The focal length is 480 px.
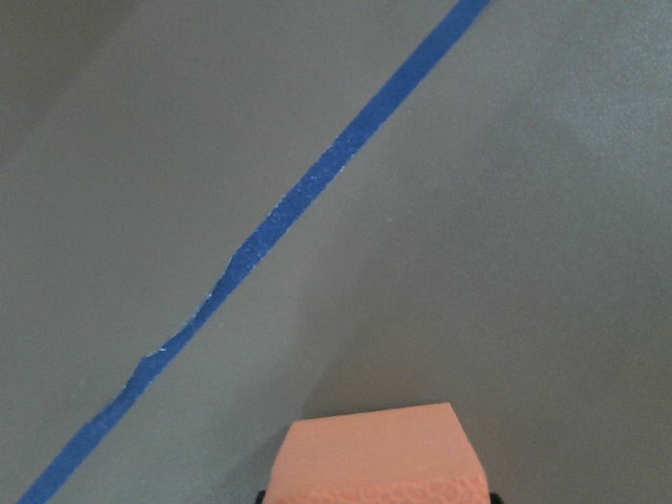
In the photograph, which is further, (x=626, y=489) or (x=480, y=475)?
(x=626, y=489)

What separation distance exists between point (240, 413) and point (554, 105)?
0.17 metres

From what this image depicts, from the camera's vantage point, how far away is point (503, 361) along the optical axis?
18.6 centimetres

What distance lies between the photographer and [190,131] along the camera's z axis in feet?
0.66

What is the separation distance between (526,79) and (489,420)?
5.18 inches

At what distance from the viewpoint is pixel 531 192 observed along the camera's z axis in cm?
18.4

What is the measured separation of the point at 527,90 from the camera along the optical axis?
0.602ft

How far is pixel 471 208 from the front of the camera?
0.613ft

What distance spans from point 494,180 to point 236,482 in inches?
6.29

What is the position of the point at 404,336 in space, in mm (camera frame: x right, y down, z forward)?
(27, 34, 191)

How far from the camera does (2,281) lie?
212mm

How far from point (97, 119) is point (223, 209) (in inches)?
2.68

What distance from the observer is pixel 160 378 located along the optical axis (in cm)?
20.3

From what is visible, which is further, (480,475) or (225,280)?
(225,280)

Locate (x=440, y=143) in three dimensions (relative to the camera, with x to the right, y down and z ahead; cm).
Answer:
(4.0, -4.1, 18.8)

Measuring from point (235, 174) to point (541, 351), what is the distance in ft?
0.46

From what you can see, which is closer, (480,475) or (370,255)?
(480,475)

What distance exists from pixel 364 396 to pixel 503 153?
10.9 centimetres

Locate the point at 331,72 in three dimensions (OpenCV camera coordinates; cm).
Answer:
(-0.2, -7.1, 19.3)

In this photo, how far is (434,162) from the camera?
188mm

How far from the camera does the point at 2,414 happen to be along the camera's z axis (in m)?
0.21
